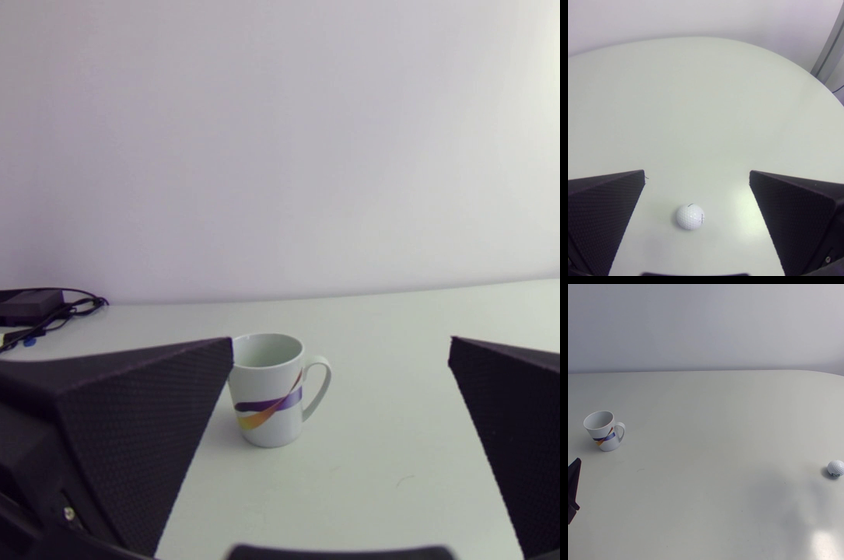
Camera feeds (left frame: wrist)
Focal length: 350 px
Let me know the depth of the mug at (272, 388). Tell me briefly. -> It's roughly 30.7 centimetres from the lens.
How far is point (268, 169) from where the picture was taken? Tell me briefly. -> Approximately 74.4 centimetres.
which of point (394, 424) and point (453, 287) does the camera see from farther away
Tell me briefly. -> Probably point (453, 287).
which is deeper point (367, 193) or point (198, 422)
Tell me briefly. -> Probably point (367, 193).
